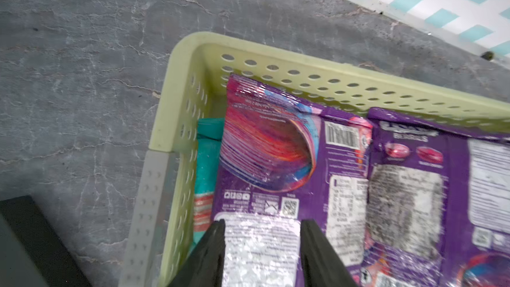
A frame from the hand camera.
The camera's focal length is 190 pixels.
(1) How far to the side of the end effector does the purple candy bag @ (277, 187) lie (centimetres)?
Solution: 1.2 cm to the right
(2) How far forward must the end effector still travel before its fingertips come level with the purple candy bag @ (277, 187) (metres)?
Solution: 0.036 m
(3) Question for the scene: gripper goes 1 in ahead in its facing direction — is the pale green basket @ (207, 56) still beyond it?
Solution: yes
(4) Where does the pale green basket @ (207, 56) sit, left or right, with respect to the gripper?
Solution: left
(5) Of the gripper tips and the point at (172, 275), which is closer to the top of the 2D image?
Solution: the gripper tips
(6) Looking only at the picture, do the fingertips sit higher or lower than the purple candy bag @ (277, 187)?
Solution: lower
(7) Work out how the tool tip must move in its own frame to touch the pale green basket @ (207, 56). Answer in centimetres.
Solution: 3.2 cm to the left, 6.8 cm up, 6.5 cm forward
